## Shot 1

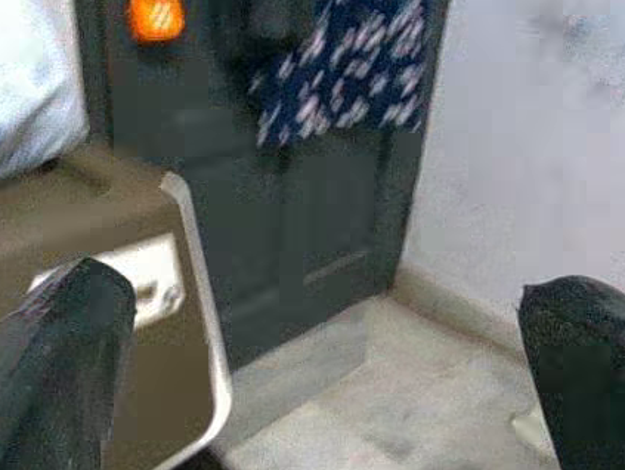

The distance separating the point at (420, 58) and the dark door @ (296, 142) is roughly 11.5 inches.
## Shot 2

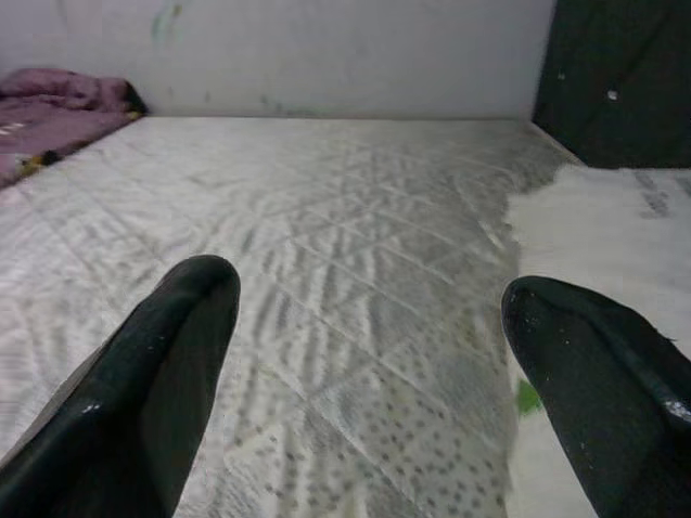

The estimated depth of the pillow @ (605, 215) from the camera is 18.7 inches.
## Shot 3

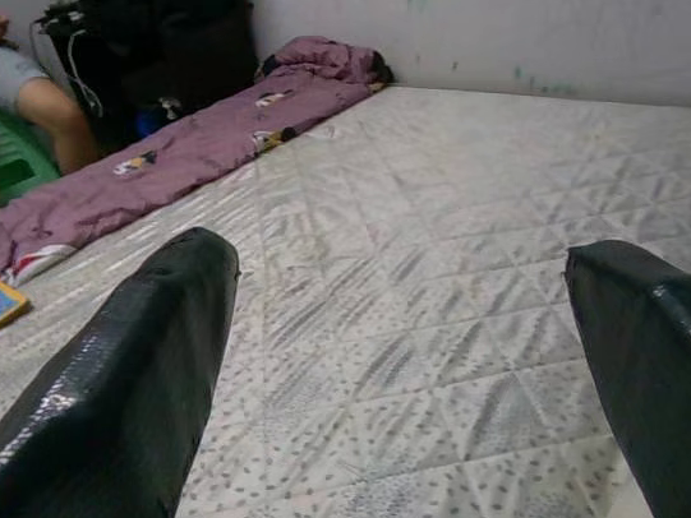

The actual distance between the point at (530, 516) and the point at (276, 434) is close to 10.5 inches.
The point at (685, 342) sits 2.6 inches from the camera.
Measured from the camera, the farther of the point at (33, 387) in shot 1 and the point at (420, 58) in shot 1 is the point at (420, 58) in shot 1.
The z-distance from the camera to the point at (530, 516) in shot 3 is 18.2 inches.
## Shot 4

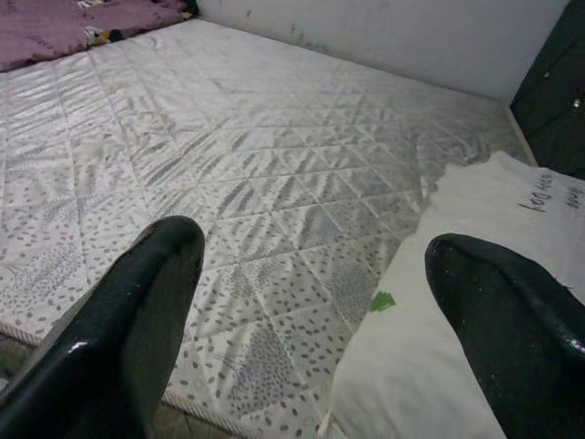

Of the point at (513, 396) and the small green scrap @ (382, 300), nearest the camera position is the point at (513, 396).
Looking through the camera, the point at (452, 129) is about 42.0 inches away.
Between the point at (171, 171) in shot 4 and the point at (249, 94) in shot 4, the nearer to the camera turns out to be the point at (171, 171) in shot 4.
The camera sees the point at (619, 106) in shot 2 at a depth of 35.2 inches.
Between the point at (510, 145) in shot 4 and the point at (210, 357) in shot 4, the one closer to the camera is the point at (210, 357) in shot 4.
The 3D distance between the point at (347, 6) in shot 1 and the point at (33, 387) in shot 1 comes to 42.0 inches.
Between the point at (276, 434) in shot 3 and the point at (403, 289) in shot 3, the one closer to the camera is the point at (276, 434) in shot 3.
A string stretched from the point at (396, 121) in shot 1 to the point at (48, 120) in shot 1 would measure 36.3 inches.
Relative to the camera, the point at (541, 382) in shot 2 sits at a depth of 3.5 inches.
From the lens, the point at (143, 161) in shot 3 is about 51.1 inches away.
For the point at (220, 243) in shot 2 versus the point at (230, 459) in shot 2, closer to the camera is the point at (230, 459) in shot 2.
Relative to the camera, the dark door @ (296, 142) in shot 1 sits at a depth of 47.5 inches.
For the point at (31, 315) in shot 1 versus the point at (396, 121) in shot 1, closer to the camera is the point at (31, 315) in shot 1.
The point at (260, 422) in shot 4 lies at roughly 15.1 inches from the camera.
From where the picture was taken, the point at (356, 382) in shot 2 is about 18.5 inches away.
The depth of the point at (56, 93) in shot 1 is 17.9 inches.
